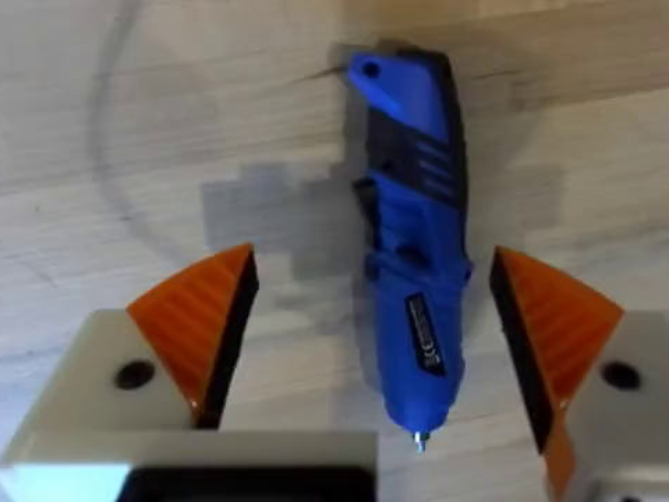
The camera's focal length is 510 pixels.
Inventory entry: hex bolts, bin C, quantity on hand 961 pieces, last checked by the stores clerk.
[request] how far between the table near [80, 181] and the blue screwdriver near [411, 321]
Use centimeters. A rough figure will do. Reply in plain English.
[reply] distance from the table near [80, 181] to the blue screwdriver near [411, 321] is roughly 17 centimetres
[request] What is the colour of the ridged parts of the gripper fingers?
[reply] The ridged parts are orange.
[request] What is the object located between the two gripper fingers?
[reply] It appears to be an electric screwdriver.
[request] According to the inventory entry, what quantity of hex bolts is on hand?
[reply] 961 pieces
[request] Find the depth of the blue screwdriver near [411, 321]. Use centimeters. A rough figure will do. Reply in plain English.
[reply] The blue screwdriver near [411, 321] lies at roughly 25 centimetres from the camera.
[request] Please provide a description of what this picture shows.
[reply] A blue and black handheld power tool, which appears to be an electric screwdriver, lies on a light wooden surface between two gripper fingers with orange ridged parts.
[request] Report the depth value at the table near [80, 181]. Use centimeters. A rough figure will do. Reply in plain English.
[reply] The estimated depth of the table near [80, 181] from the camera is 24 centimetres.
